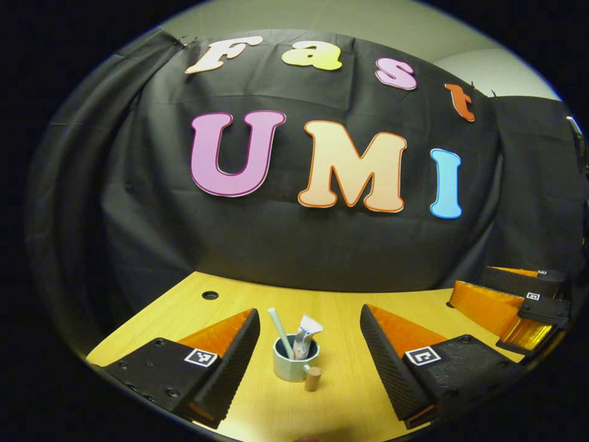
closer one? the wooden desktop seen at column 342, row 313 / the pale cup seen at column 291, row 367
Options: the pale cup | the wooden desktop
the pale cup
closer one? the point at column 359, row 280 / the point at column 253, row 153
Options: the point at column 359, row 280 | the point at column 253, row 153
the point at column 253, row 153
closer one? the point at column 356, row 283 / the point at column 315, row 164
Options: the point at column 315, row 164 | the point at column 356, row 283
the point at column 315, row 164
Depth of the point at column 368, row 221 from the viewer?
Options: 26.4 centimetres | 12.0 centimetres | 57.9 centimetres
57.9 centimetres
